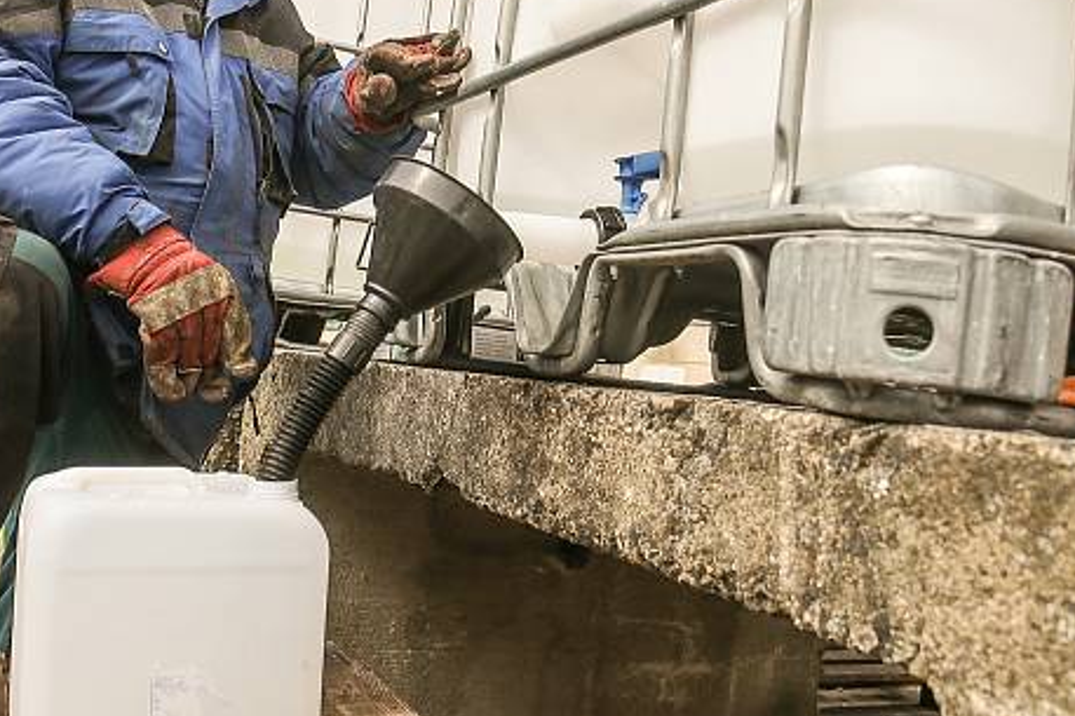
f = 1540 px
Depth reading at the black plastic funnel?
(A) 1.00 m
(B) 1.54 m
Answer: (B)
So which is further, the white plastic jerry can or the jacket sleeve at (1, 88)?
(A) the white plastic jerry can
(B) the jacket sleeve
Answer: (B)
